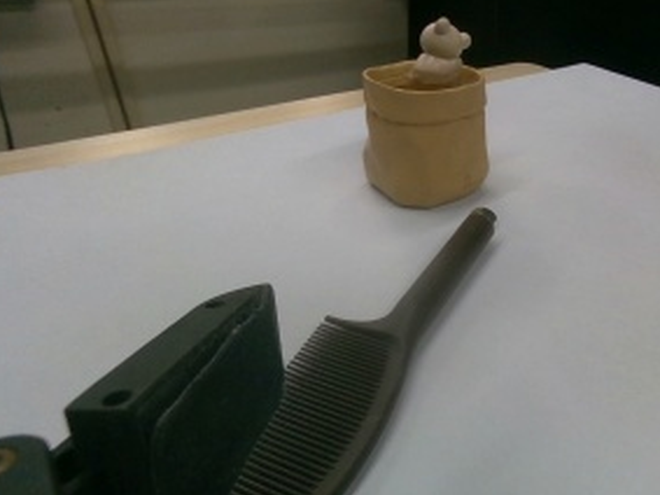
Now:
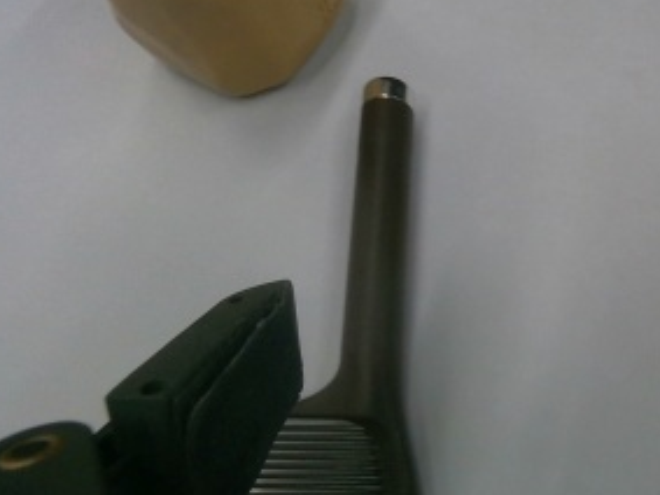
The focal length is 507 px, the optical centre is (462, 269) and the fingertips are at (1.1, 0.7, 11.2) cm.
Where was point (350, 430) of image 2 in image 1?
[379, 342]
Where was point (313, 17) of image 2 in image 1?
[460, 180]
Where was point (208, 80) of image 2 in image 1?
[389, 190]
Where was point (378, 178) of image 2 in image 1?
[458, 243]
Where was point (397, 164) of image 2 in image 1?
[472, 243]
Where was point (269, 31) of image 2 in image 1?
[435, 171]
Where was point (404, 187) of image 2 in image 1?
[471, 256]
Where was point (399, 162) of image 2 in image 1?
[474, 243]
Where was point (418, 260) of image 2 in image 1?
[462, 298]
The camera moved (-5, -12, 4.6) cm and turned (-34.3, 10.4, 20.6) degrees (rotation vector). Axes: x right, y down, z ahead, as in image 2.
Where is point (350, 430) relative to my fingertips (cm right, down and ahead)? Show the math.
In image 1: (379, 342)
Lens distortion: small
Corrected for the turn = (379, 342) rotated by (34.3, -10.4, -20.6) degrees = (244, 72)
Disparity in y = 72 - 430 = -358 px
Pixels from centre = 72 - 269 = -197 px
Depth = (focal length × move down - pixels from centre × move ahead) / disparity = (507 × (-12) - (-197) × 4.6) / (-358) = (-6084 - (-906.2)) / (-358) = -5177.8 / (-358) = 14.5 cm
Right of the camera = (x - centre x) × depth / focal length = (350 - 462) × 14.5 / 507 = -3.2 cm
Down from the camera = (y - centre y) × depth / focal length = (430 - 269) × 14.5 / 507 = 4.6 cm
Offset = (right, down, depth) - fingertips = (-3.2, 4.6, 14.5) - (1.1, 0.7, 11.2) = (-4.3, 3.9, 3.3) cm
Would closing now pinch that exact spot? no
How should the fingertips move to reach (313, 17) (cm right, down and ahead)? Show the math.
In image 1: (460, 180)
Lens distortion: small
Corrected for the turn = (460, 180) rotated by (34.3, -10.4, -20.6) degrees = (233, -195)
Disparity in y = -195 - 17 = -212 px
Pixels from centre = -195 - 269 = -464 px
Depth = (focal length × move down - pixels from centre × move ahead) / disparity = (507 × (-12) - (-464) × 4.6) / (-212) = (-6084 - (-2134.4)) / (-212) = -3949.6 / (-212) = 18.6 cm
Right of the camera = (x - centre x) × depth / focal length = (313 - 462) × 18.6 / 507 = -5.5 cm
Down from the camera = (y - centre y) × depth / focal length = (17 - 269) × 18.6 / 507 = -9.2 cm
Offset = (right, down, depth) - fingertips = (-5.5, -9.2, 18.6) - (1.1, 0.7, 11.2) = (-6.6, -9.9, 7.4) cm
Would closing now pinch that exact spot? no
